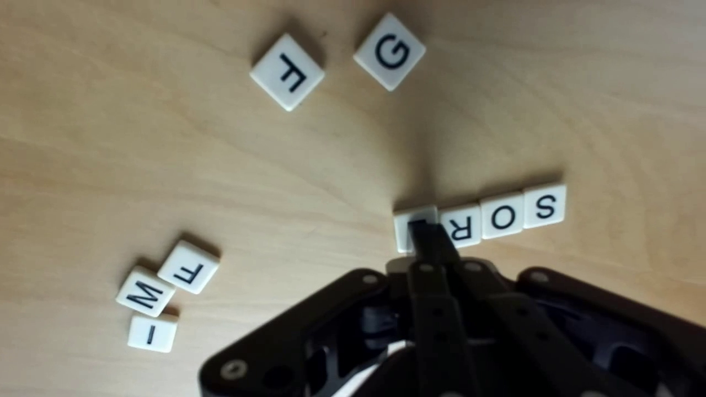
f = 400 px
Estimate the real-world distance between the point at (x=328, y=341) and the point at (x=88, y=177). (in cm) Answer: 11.2 centimeters
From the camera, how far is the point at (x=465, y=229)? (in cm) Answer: 17.3 centimeters
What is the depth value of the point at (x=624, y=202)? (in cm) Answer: 18.1 centimeters
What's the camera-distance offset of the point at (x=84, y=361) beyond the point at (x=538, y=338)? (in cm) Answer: 9.7 centimeters
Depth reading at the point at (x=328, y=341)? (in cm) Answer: 10.1 centimeters
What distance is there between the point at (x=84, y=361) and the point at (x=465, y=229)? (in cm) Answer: 18.2 centimeters
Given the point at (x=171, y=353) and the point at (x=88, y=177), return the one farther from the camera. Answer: the point at (x=171, y=353)
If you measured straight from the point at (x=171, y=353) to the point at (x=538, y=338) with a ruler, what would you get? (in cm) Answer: 16.6 centimeters
